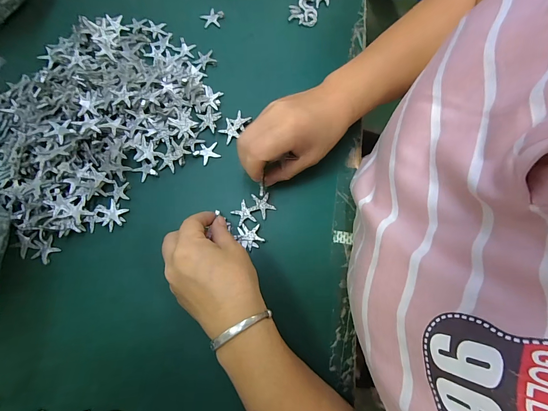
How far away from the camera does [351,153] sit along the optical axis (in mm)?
331

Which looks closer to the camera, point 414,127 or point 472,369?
point 472,369

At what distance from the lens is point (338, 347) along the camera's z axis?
0.281m

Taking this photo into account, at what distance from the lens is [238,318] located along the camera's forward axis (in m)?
0.209

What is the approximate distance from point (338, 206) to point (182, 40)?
0.929 ft

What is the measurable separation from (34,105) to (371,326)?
394mm

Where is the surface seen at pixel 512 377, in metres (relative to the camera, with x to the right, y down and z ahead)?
(0.090, 0.065, 0.107)

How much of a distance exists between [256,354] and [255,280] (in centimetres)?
5.5

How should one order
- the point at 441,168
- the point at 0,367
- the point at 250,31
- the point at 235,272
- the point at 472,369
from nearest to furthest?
1. the point at 472,369
2. the point at 441,168
3. the point at 235,272
4. the point at 0,367
5. the point at 250,31

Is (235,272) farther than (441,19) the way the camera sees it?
No

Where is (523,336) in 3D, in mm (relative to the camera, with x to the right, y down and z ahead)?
(101, 53, 114)

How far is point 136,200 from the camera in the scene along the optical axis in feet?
1.018

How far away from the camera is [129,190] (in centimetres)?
31.0

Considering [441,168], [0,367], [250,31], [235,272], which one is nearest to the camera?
[441,168]

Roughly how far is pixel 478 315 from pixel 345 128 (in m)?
0.199

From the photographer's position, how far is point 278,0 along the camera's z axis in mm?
381

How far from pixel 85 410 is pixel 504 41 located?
425mm

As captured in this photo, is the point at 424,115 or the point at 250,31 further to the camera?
the point at 250,31

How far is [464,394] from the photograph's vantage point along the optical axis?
12.2 centimetres

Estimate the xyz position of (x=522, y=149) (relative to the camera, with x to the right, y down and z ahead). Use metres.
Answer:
(0.120, -0.027, 0.136)

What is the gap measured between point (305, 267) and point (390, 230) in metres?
0.126

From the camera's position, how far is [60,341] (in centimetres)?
27.0

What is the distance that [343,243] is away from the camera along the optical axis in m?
0.306
